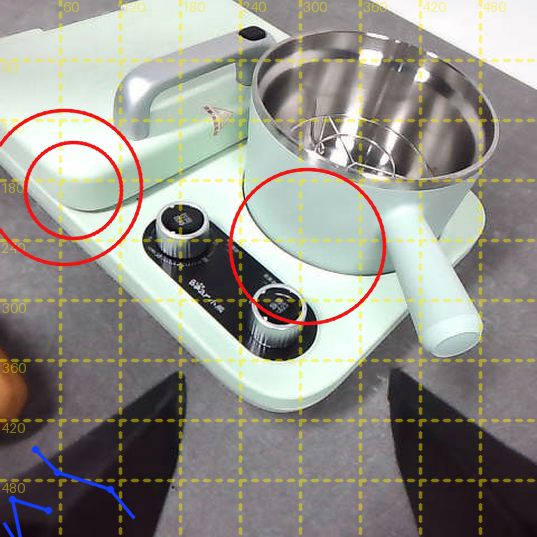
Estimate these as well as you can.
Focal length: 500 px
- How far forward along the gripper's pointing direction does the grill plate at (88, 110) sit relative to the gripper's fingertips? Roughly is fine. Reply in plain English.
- The approach depth from the fingertips to the grill plate at (88, 110) is about 26 centimetres.
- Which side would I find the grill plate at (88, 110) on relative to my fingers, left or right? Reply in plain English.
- The side of the gripper that the grill plate at (88, 110) is on is the left.
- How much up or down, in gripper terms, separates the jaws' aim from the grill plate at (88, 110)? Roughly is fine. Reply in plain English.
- In the gripper frame, the vertical correction needed to align with the grill plate at (88, 110) is 5 centimetres up.
